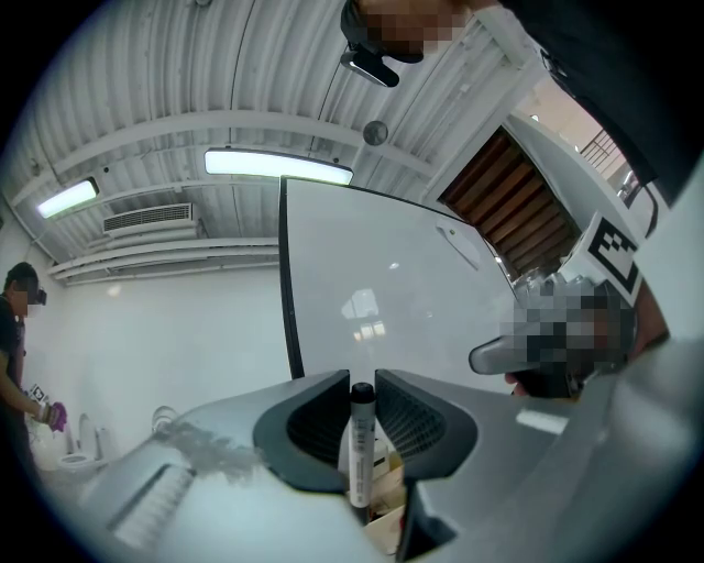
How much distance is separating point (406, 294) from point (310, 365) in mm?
282

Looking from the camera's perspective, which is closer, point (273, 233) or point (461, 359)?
point (461, 359)

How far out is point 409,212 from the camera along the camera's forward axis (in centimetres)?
62.0

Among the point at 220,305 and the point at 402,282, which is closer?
the point at 402,282

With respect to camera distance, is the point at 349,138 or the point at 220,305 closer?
the point at 349,138

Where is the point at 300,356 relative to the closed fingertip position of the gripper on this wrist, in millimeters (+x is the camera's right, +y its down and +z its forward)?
(-94, 61, 135)

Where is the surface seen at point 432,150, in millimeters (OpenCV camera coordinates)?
(814, -1420, 1363)

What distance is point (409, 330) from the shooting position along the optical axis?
0.36 m

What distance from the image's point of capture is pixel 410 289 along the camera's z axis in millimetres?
427

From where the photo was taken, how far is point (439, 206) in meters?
1.91

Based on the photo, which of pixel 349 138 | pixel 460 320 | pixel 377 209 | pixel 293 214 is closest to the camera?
pixel 293 214

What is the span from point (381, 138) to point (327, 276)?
48.29 inches

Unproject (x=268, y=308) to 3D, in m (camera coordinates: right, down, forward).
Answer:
(-0.969, 0.262, 1.739)

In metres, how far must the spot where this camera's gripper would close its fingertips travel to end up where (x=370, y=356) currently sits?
0.21

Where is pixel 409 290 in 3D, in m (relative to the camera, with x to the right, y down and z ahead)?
(0.143, 0.015, 0.422)

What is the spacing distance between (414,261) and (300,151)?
1436 millimetres

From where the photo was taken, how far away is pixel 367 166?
142.4 centimetres

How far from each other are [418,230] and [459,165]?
1.50m

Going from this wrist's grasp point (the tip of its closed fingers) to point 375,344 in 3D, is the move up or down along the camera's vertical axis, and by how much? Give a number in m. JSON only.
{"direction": "down", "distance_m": 0.064}

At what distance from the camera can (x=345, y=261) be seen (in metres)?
0.38

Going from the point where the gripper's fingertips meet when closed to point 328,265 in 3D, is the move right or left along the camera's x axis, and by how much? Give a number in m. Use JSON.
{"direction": "left", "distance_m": 0.066}

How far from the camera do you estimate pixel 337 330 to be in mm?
297

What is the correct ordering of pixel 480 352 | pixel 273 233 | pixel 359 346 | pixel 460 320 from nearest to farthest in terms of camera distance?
1. pixel 480 352
2. pixel 359 346
3. pixel 460 320
4. pixel 273 233

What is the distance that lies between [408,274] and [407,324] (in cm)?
14.8

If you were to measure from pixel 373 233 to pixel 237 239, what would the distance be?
1.70 meters

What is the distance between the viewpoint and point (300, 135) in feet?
3.46

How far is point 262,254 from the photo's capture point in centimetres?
164.6
